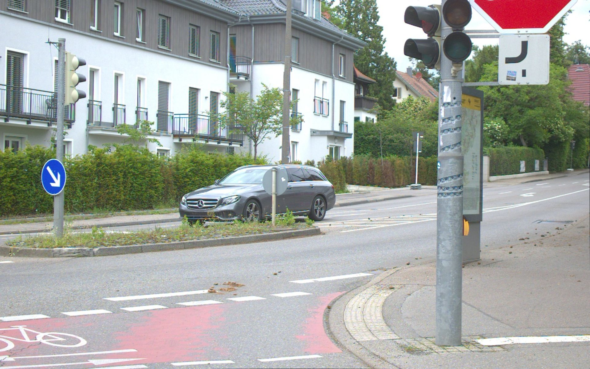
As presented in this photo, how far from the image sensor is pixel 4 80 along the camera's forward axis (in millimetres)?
37282

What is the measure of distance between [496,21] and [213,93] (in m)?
43.3

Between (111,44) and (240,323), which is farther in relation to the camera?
(111,44)

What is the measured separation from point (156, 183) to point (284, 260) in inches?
720

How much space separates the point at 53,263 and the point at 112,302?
183 inches

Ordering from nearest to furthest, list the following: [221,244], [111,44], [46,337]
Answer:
[46,337] → [221,244] → [111,44]

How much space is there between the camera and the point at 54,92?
40.0m

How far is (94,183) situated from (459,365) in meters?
25.2

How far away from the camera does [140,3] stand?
45.6 metres

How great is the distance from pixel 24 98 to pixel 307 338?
3098 cm

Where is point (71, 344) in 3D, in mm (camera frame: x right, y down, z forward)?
(-1904, 1401, 9064)

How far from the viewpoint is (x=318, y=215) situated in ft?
88.5

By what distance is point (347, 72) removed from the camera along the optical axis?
6735 centimetres

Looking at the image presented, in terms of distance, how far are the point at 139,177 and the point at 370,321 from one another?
23855 millimetres

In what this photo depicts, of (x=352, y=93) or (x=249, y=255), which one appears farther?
(x=352, y=93)

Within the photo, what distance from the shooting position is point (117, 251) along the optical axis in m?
17.1

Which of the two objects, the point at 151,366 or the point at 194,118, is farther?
the point at 194,118

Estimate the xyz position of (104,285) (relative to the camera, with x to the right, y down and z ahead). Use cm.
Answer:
(-234, 130, 1309)

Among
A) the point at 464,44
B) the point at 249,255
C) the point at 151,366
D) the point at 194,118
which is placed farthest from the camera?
the point at 194,118

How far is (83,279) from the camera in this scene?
13.8 metres

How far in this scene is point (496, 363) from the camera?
8346 millimetres

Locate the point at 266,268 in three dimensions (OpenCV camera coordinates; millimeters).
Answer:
(-392, 1284, 15482)

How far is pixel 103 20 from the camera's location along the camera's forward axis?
4346 centimetres
